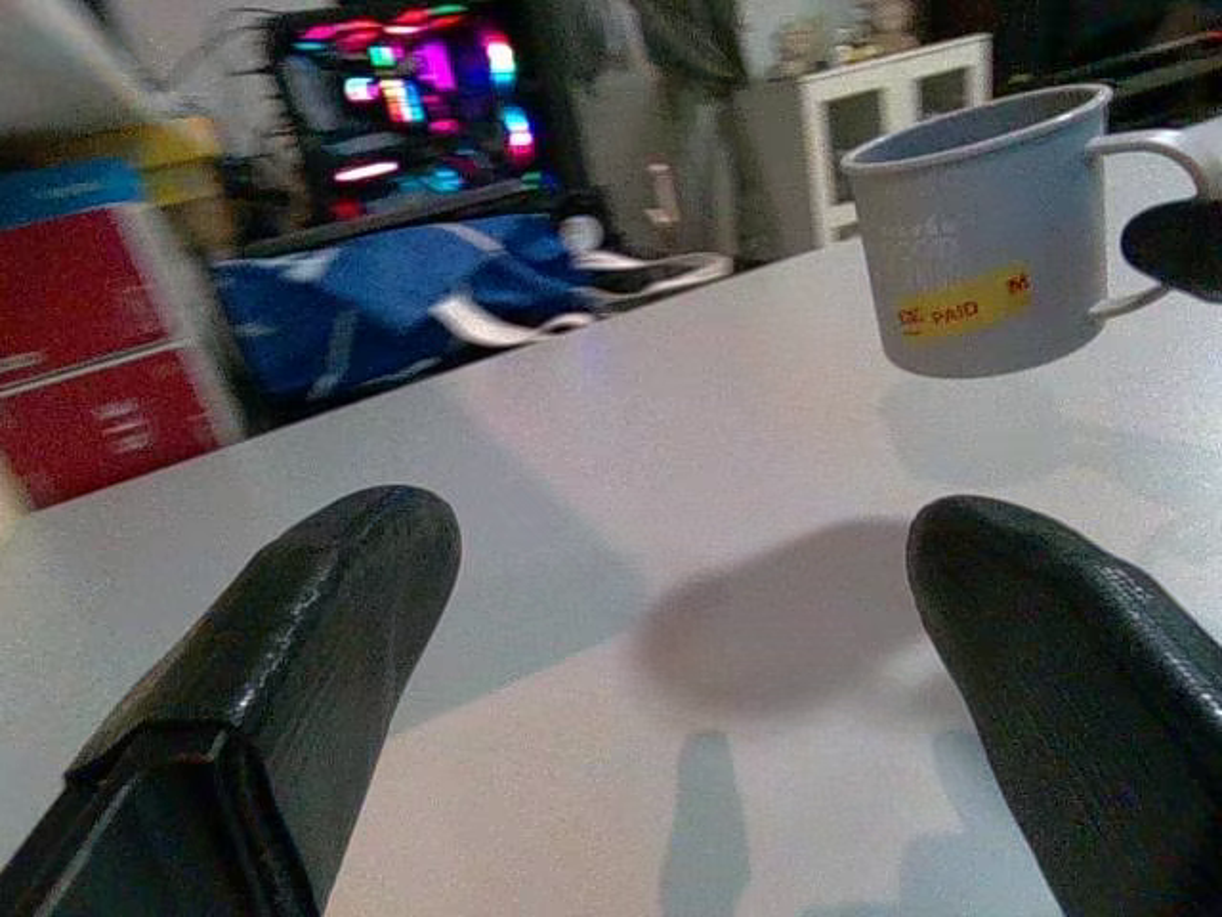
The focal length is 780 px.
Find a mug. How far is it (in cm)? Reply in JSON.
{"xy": [984, 230], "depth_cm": 25.6}
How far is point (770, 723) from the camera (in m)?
0.239
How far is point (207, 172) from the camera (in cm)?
75.1
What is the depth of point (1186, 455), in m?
0.323
